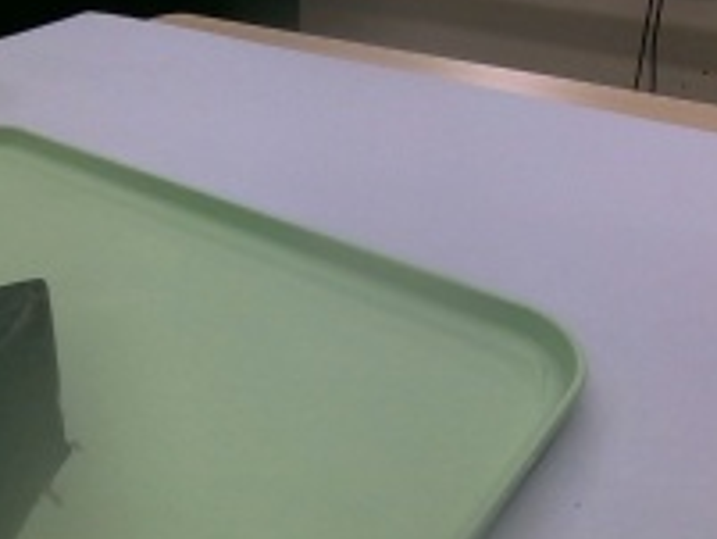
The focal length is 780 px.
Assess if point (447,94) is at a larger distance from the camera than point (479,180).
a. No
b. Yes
b
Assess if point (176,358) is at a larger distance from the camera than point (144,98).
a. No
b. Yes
a
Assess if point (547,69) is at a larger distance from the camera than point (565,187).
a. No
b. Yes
b
